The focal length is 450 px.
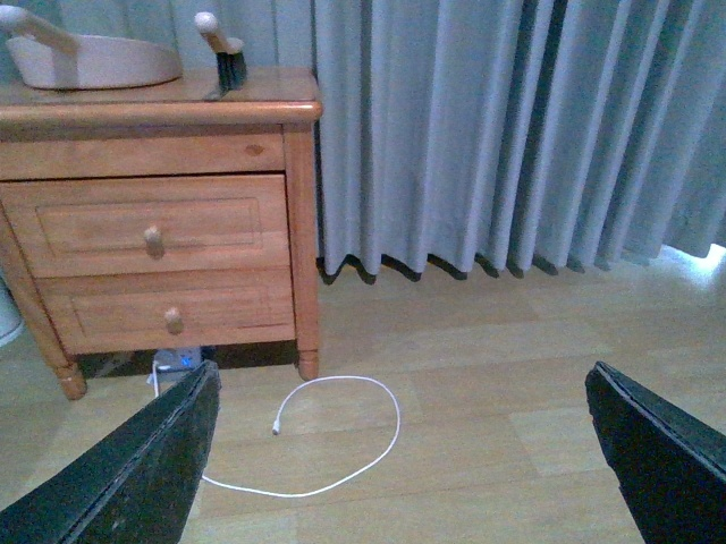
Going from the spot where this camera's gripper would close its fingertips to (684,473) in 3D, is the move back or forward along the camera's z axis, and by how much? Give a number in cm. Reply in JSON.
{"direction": "back", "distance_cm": 2.7}

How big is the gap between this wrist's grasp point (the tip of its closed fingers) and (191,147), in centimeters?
59.4

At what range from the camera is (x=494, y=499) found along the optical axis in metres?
0.677

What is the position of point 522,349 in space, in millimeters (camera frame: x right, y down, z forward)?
(349, 159, 991)

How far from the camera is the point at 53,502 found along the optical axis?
6.2 centimetres

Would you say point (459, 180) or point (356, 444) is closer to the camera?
point (356, 444)

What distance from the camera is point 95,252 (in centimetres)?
67.0

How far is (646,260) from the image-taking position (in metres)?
1.241

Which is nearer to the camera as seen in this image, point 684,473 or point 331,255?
point 684,473

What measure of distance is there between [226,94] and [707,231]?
111.6 centimetres

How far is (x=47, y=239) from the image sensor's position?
0.649 metres

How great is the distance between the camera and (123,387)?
0.857 m

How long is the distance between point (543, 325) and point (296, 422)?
619 mm

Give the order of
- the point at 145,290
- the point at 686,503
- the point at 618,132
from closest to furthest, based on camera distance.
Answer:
the point at 686,503 → the point at 145,290 → the point at 618,132

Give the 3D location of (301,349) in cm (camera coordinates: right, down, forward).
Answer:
(-11.2, 13.1, 81.5)

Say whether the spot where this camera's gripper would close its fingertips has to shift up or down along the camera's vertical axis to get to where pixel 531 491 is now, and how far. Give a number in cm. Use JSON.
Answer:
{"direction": "down", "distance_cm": 30.7}

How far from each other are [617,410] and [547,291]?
1.153 metres

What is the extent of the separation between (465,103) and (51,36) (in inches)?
27.80

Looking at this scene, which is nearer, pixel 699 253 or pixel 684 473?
pixel 684 473

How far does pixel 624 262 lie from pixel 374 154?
2.569 ft

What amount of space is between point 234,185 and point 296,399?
0.415 meters

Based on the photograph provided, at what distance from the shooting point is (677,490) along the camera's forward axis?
7.5cm

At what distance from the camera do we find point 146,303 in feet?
2.374

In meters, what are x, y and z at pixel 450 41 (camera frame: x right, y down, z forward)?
(0.169, -0.456, 0.866)

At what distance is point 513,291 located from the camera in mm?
1158

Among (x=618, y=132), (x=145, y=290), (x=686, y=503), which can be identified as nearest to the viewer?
(x=686, y=503)

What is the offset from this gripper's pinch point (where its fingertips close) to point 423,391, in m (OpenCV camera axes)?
(0.109, 0.199, 0.774)
